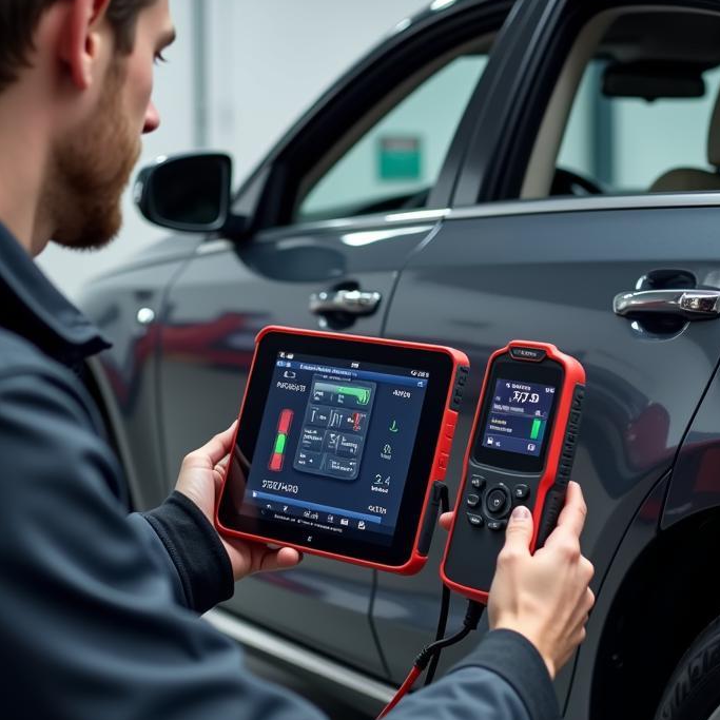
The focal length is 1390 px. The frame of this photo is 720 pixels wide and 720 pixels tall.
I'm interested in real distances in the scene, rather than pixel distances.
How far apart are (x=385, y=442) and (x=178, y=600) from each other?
0.89 ft

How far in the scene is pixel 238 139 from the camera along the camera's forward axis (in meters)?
9.11

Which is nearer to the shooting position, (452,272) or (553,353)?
(553,353)

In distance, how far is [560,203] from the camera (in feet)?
6.47

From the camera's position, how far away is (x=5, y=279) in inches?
33.3

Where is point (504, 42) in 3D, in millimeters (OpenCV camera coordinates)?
(236, -518, 2272)

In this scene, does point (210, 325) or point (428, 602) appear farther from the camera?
point (210, 325)

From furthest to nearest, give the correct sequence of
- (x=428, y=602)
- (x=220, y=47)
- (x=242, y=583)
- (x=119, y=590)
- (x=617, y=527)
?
(x=220, y=47) > (x=242, y=583) > (x=428, y=602) > (x=617, y=527) > (x=119, y=590)

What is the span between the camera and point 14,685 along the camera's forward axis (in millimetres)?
700

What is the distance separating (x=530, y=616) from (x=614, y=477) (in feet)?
2.25

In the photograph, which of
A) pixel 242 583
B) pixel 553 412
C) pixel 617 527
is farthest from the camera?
pixel 242 583

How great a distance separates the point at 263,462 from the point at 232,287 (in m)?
1.19

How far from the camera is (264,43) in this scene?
30.2 ft

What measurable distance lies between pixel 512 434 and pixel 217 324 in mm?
1353

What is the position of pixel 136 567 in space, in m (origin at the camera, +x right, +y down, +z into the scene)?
(-0.12, 0.11, 0.75)

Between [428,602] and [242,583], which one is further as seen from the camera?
[242,583]

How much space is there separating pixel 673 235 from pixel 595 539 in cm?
39

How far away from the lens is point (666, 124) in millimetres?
10692

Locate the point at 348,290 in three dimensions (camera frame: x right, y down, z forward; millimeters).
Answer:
(-19, -113, 2272)

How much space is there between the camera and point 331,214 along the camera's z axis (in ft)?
11.0

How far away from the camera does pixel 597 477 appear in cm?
169

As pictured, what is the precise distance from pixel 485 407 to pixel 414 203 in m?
1.56

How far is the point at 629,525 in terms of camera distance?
164 centimetres
